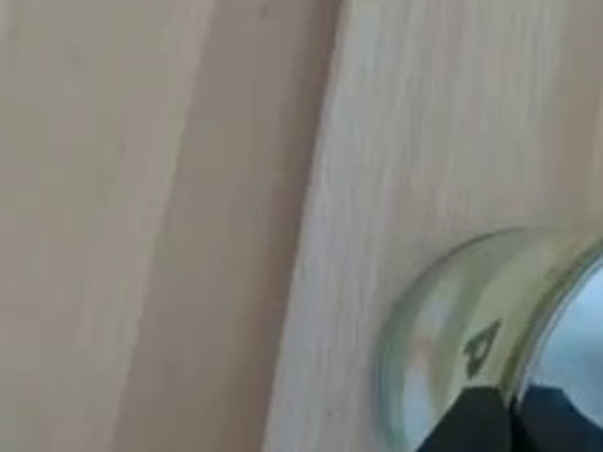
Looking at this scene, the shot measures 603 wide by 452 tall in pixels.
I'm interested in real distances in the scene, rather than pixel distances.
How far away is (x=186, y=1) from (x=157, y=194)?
55mm

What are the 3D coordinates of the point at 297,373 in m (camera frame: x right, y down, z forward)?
(0.000, 0.032, 0.197)

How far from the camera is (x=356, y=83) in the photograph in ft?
0.699

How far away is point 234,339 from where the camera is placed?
0.241 meters

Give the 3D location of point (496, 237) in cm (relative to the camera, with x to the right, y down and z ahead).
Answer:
(4.4, 0.3, 20.2)

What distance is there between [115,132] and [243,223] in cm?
4.1

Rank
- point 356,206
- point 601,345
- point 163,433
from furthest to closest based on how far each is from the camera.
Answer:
point 163,433, point 356,206, point 601,345

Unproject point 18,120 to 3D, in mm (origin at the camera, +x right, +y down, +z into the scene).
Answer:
(-71, -26, 246)

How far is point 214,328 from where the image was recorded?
0.790 feet

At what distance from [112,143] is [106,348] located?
0.175 ft

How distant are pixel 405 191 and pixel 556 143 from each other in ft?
0.130

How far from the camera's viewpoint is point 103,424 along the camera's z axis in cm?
23.2

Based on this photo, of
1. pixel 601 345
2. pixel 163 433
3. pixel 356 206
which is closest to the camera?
pixel 601 345

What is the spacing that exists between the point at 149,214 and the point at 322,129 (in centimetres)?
5.9

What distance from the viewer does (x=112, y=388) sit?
9.22 inches

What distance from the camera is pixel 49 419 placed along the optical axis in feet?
0.757

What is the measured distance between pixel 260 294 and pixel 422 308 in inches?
2.57

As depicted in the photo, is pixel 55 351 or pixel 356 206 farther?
pixel 55 351

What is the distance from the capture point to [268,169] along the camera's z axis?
25.2cm

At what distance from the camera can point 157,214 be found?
0.245 meters

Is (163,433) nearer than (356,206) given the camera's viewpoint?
No

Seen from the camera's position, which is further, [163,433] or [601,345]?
[163,433]

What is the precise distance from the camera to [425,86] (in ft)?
0.706
